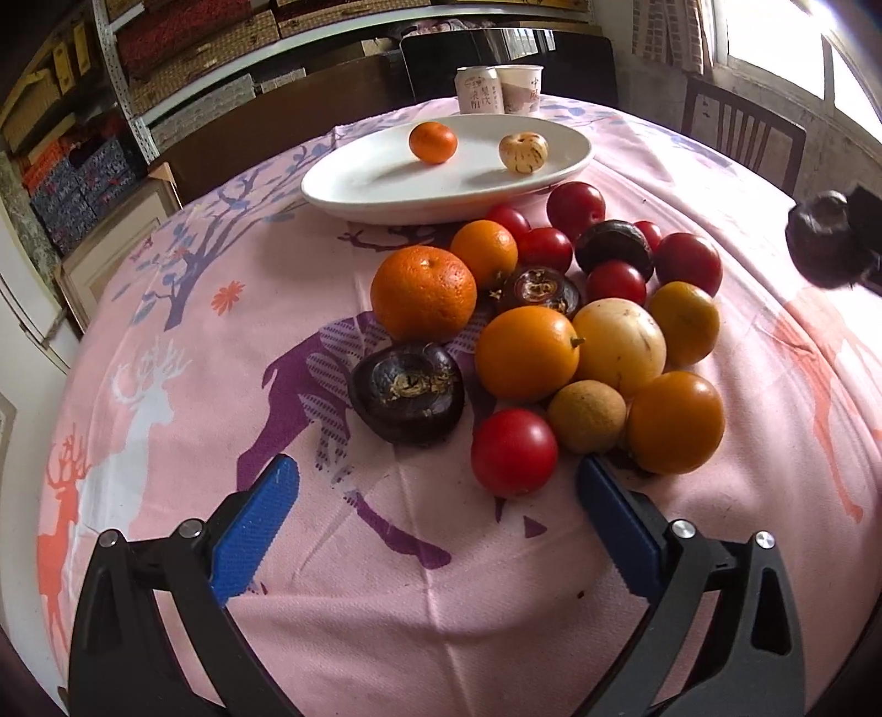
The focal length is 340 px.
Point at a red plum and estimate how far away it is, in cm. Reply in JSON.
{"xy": [514, 451], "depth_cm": 9.7}
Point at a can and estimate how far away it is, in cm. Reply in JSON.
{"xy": [478, 90], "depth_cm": 34.3}
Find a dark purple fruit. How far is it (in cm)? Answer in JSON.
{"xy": [408, 397], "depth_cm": 12.3}
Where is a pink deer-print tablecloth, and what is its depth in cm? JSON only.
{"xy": [165, 308], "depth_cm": 23.8}
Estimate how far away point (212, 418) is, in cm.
15.4
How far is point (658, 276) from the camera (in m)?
0.145
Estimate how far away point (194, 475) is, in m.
0.133
